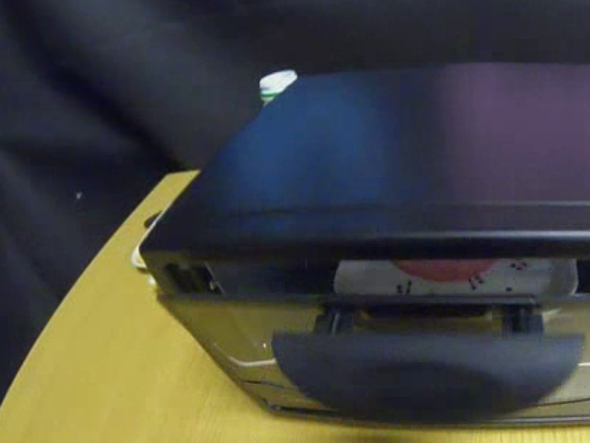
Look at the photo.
camera-to-wooden table seen at (123, 432) distance - 0.35 metres
camera-to-point at (124, 48) distance - 0.74 metres
camera-to-point at (378, 231) distance - 0.17 metres
camera-to-black toaster oven seen at (483, 158) distance - 0.19 metres
camera-to-point at (205, 123) distance - 0.82 metres
camera-to-point at (584, 406) distance - 0.20 metres
